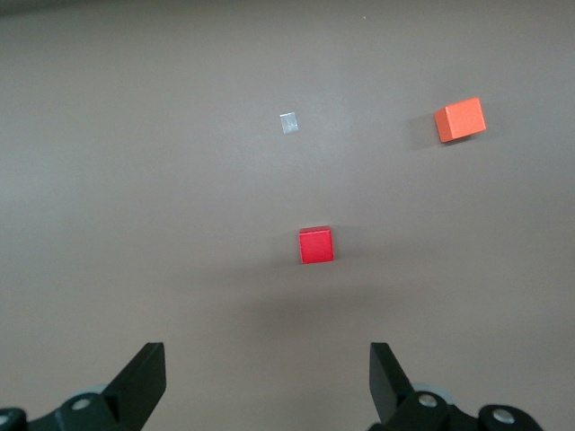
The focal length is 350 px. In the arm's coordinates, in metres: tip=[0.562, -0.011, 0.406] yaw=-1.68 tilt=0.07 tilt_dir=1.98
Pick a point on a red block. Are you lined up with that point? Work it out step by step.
Red block: pixel (316, 247)
Going straight down, the gripper lands at: (300, 226)
Gap right in the image ~ 0.026 m
Gap up in the image ~ -0.026 m
Image right, in the arm's axes = (cos(yaw), sin(yaw)) = (cos(-1.68), sin(-1.68)) = (-0.109, -0.994)
Image up, in the arm's axes = (-sin(yaw), cos(yaw)) = (0.994, -0.109)
Move = gap right * image right + gap up * image up = 0.026 * (-0.109, -0.994) + (-0.026) * (0.994, -0.109) = (-0.029, -0.023) m
Goal = tip + move = (0.562, -0.011) + (-0.029, -0.023) = (0.533, -0.034) m
Length of the move = sqrt((-0.029)**2 + (-0.023)**2) = 0.037 m
Lined up (within 0.02 m)? 0.037 >= 0.02, so no
